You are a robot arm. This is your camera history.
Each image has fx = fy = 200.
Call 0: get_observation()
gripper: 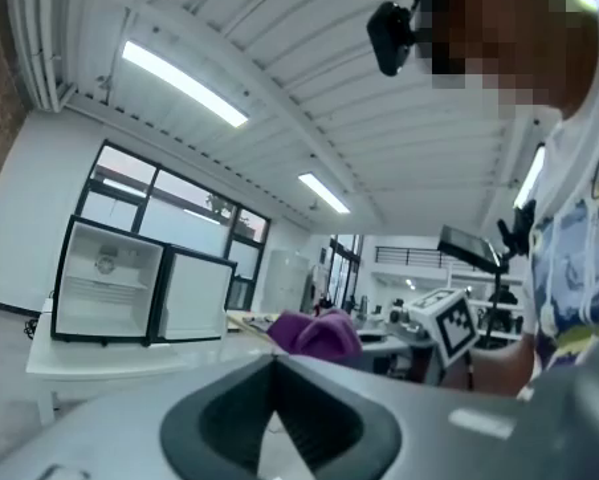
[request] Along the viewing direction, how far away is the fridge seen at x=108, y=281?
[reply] about 1.8 feet
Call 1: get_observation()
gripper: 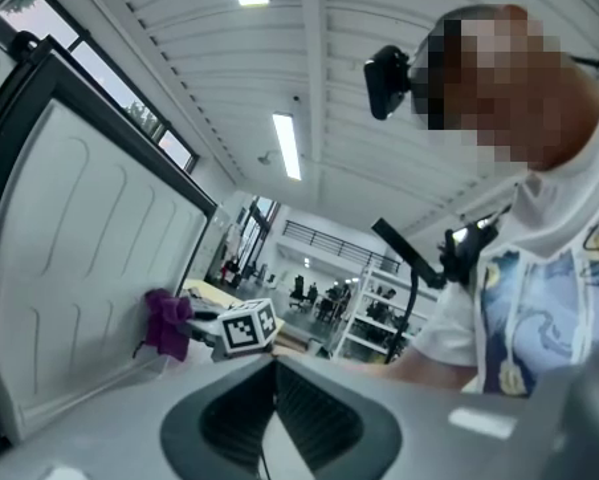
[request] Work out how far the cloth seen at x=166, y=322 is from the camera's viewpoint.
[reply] about 1.0 feet
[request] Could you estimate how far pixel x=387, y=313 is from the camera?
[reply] about 10.5 feet
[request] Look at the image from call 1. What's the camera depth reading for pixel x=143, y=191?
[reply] about 0.7 feet
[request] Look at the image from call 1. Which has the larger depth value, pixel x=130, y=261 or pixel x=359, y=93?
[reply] pixel x=359, y=93
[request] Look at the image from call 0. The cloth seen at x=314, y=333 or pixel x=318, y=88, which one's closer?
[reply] the cloth seen at x=314, y=333
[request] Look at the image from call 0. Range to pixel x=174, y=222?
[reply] about 9.1 feet
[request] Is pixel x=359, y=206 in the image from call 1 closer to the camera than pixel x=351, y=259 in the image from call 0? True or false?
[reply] true
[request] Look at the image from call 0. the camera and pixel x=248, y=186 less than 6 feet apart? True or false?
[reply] false
